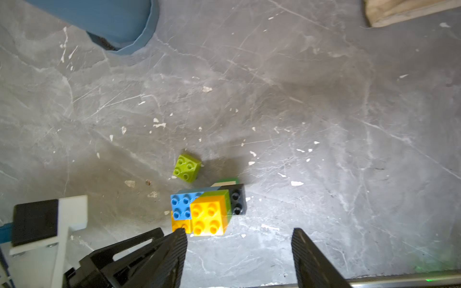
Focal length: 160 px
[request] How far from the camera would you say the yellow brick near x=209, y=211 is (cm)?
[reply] 15.7 centimeters
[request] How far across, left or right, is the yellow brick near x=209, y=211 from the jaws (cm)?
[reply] left: 2.7 centimeters
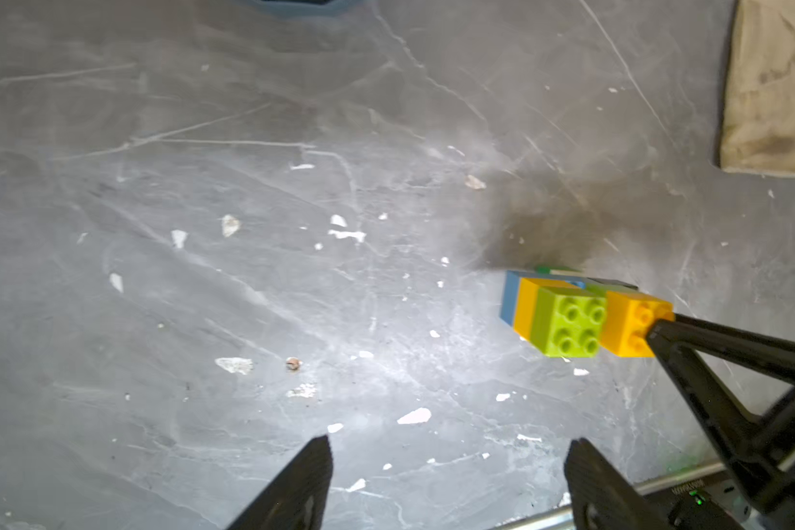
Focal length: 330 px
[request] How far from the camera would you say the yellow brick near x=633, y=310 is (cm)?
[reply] 17.9 centimeters
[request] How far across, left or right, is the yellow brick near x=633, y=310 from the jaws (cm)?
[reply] right: 10.5 centimeters
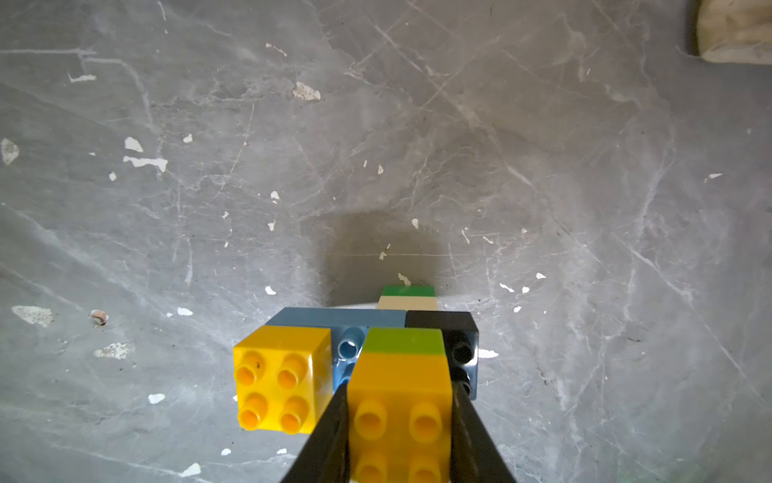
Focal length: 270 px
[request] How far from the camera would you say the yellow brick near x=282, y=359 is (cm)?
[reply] 9.6 centimeters
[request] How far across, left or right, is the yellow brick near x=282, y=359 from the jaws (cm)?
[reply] left: 4.1 centimeters
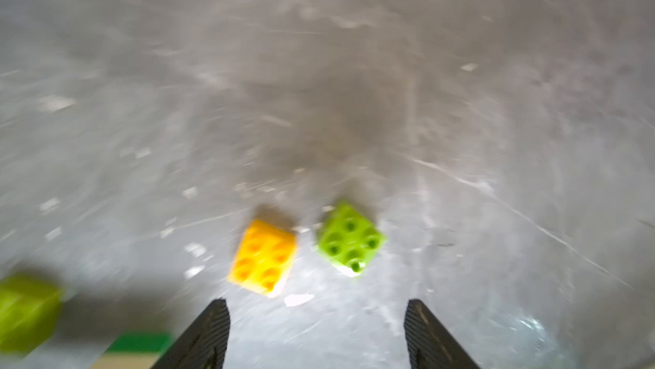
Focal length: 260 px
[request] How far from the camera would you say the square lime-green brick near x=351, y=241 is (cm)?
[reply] 16.2 centimeters
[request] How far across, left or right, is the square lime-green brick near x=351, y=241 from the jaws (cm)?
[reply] right: 2.3 centimeters
